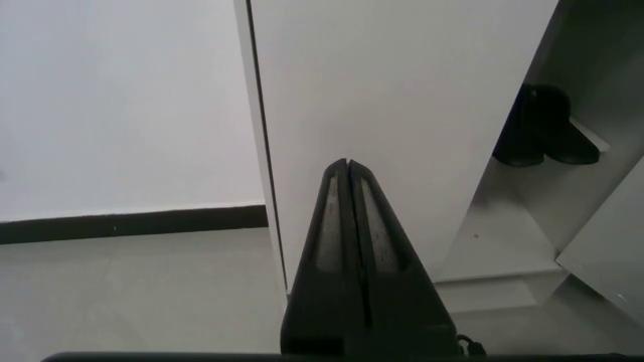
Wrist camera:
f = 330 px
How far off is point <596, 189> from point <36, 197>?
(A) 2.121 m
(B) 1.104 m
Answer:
(B) 1.104 m
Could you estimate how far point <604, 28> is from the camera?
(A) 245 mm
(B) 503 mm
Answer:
(B) 503 mm
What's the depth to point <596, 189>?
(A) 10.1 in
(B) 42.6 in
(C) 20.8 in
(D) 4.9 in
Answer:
(C) 20.8 in
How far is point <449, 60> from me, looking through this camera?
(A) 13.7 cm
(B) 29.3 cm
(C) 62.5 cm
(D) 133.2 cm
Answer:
(B) 29.3 cm
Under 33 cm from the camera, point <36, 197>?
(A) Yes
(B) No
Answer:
(B) No
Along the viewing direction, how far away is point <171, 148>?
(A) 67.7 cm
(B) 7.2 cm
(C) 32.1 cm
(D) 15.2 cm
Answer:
(A) 67.7 cm
